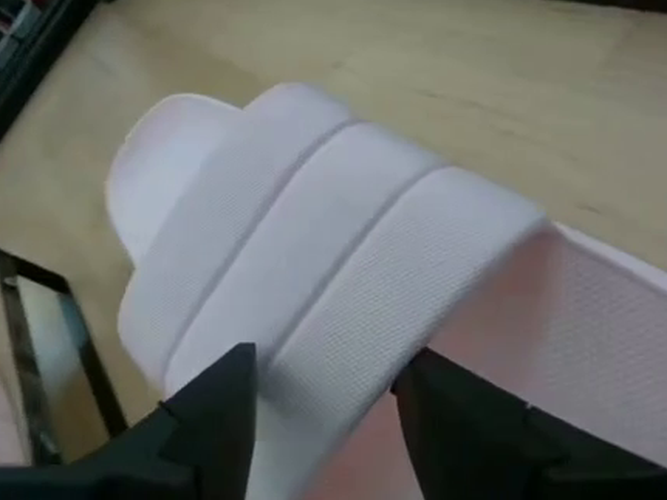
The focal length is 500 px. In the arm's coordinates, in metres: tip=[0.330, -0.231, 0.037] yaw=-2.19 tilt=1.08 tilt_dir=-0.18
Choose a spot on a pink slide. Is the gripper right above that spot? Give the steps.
Pink slide: pixel (327, 248)
Where the gripper would land: (323, 362)
Offset right in the picture ≈ 0.009 m
Offset up in the picture ≈ 0.021 m
Picture right, in the arm's axes = (cos(yaw), sin(yaw)) = (cos(-2.19), sin(-2.19)) = (-0.580, -0.814)
Picture up, in the arm's axes = (-sin(yaw), cos(yaw)) = (0.814, -0.580)
Move = offset right * picture right + offset up * picture up = 0.009 * (-0.580, -0.814) + 0.021 * (0.814, -0.580) = (0.012, -0.020) m
Target = tip + move = (0.330, -0.231) + (0.012, -0.020) = (0.342, -0.251) m
Distance to move = sqrt(0.012^2 + (-0.020)^2) = 0.023 m
Lined up (within 0.02 m)? 0.023 >= 0.02, so no
